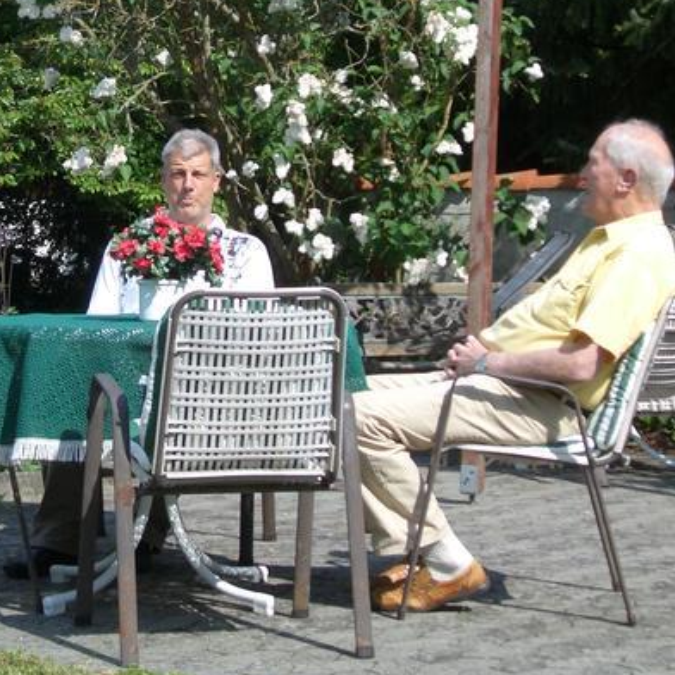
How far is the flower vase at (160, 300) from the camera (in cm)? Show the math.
Edges: (138, 292), (182, 292)
Real span ≈ 14.1 cm
Span in pixels = 182 − 138 = 44 px
Focal length ≈ 1930 px
Depth = focal length × real span ÷ span in pixels = 1930 × 14.1 ÷ 44 = 618.5 cm
